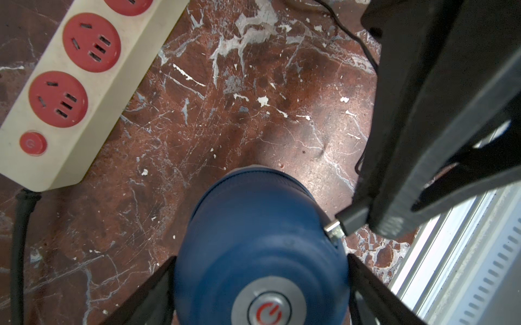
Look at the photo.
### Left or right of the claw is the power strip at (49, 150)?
left

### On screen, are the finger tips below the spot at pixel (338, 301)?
no

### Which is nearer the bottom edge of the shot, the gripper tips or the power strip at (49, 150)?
the gripper tips

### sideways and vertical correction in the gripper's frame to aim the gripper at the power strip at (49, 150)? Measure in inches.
6.0 to the left / 1.4 up

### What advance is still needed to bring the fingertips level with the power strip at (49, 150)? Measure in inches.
2.4

